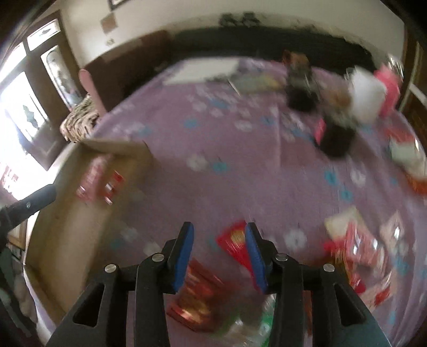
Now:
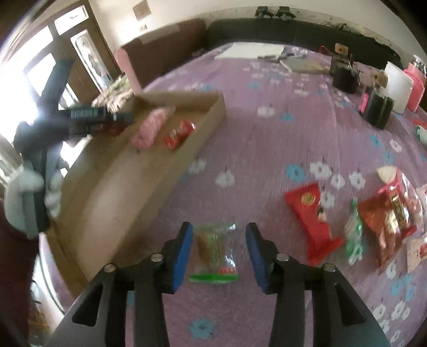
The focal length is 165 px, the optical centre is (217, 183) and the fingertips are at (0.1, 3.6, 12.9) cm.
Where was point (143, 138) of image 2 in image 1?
[86, 191]
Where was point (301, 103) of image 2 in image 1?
[239, 143]
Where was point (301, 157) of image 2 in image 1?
[227, 220]
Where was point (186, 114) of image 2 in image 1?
[122, 163]
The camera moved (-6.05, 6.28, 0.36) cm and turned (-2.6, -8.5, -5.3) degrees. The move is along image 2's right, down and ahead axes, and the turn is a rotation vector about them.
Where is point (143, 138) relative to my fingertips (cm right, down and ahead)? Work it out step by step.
Same point in image 1: (86, 191)
Lens distortion: too large to triangulate
Depth by eye ≈ 21.0 cm
Right of the camera ≈ -10.5 cm
Down from the camera ≈ -6.3 cm
Offset = (right, down, depth) − fingertips = (-10.5, -6.3, 21.0) − (0.1, 3.6, 12.9) = (-10.6, -9.9, 8.1) cm
Between the fingers? no
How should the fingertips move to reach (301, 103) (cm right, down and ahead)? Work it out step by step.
Same point in image 1: (239, 143)
Lens distortion: too large to triangulate
Depth by eye ≈ 20.9 cm
Right of the camera ≈ 13.0 cm
Down from the camera ≈ -12.5 cm
Offset = (right, down, depth) − fingertips = (13.0, -12.5, 20.9) − (0.1, 3.6, 12.9) = (12.9, -16.1, 8.0) cm
Between the fingers? no
